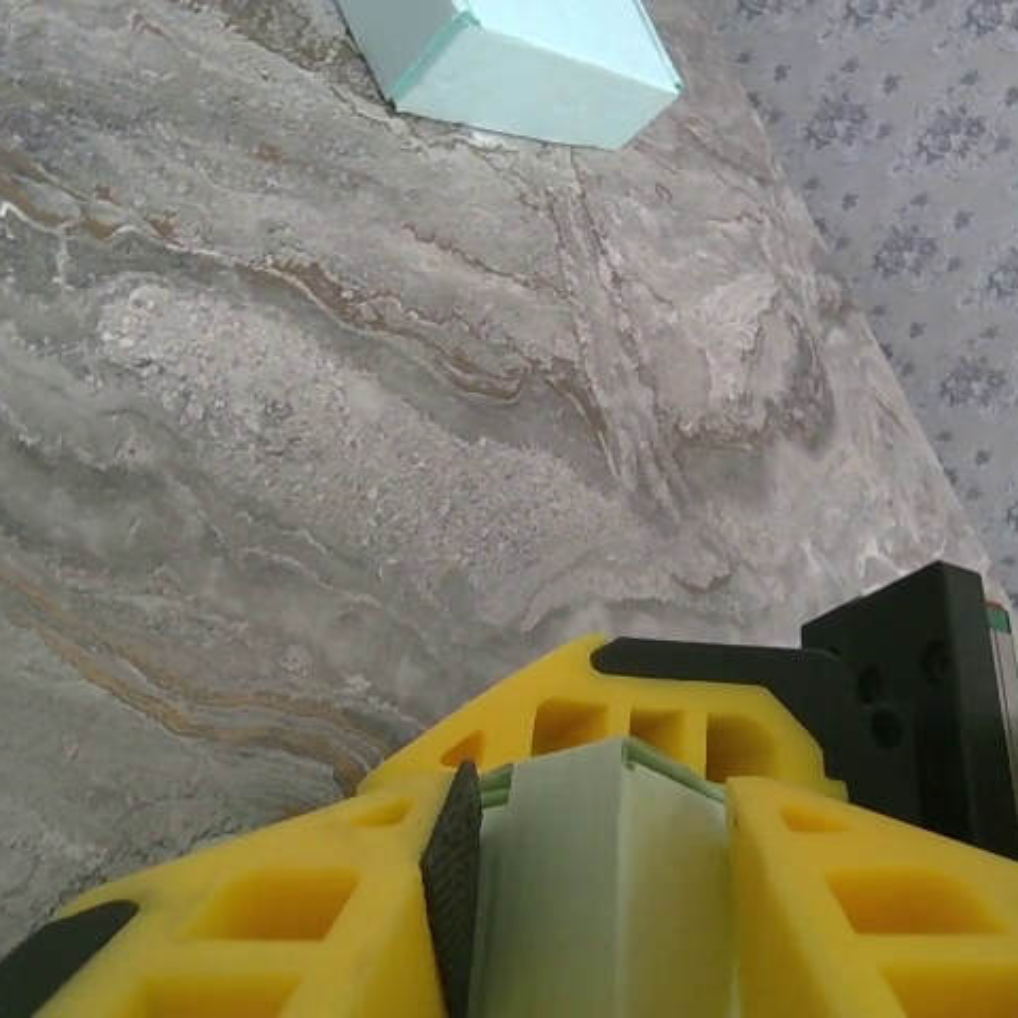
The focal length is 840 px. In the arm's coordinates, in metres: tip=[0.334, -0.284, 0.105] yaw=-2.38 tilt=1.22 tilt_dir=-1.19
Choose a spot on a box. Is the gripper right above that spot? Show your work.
Box: pixel (611, 891)
Spot straight below the gripper: (592, 823)
Gap right in the image ≈ -0.009 m, ignoring height (the point only appears right of the landing spot because of the viewpoint)
Gap up in the image ≈ -0.009 m
Image right, in the arm's axes = (cos(yaw), sin(yaw)) = (cos(-2.38), sin(-2.38)) = (-0.724, -0.690)
Image up, in the arm's axes = (-sin(yaw), cos(yaw)) = (0.690, -0.724)
Move = gap right × image right + gap up × image up = -0.009 × (-0.724, -0.690) + (-0.009) × (0.690, -0.724) = (0.000, 0.013) m
Target = tip + move = (0.334, -0.284) + (0.000, 0.013) = (0.334, -0.271) m
Length of the move = √(0.000² + 0.013²) = 0.013 m
Lined up (within 0.02 m)? 0.013 < 0.02, so yes
